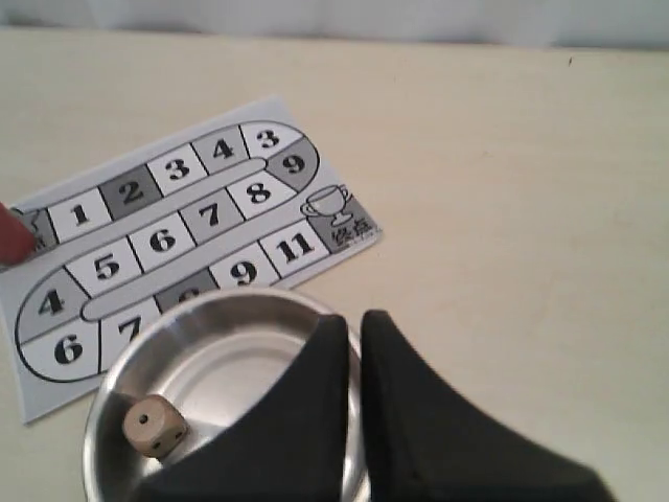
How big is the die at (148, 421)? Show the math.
Physical size: about 3.8 cm
Endpoints: (134, 404), (172, 448)
Size in the image = sqrt((172 - 134)^2 + (448 - 404)^2) = 58 px
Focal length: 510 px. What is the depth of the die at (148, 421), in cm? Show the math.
Depth = focal length * physical size / size in the image = 510 * 3.8 / 58 = 33.4 cm
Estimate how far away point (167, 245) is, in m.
0.436
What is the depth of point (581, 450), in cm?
33.1
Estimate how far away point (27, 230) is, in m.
0.437
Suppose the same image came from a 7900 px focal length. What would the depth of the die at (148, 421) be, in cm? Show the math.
Depth = focal length * physical size / size in the image = 7900 * 3.8 / 58 = 517.6 cm
